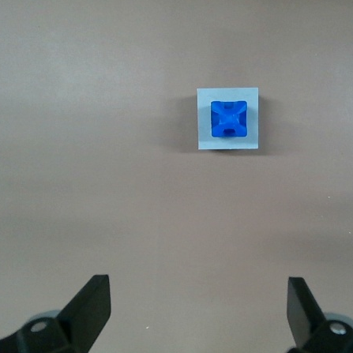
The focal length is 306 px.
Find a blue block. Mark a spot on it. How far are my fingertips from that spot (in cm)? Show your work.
Where the fingertips would meet: at (204, 276), depth ≈ 15.5 cm
Blue block: at (227, 118), depth ≈ 43.3 cm
Forward = object depth - fingertip depth = 43.3 - 15.5 = 27.8 cm
Right of the fingertips ≈ 1.6 cm
Down from the fingertips ≈ -12.9 cm
Distance = sqrt(forward^2 + right^2 + down^2) = sqrt(27.8^2 + 1.6^2 + (-12.9)^2) = 30.7 cm
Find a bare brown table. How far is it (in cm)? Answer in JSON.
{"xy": [204, 242], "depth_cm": 56.9}
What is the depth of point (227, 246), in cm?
57.0
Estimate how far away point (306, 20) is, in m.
0.508
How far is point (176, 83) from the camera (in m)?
0.525
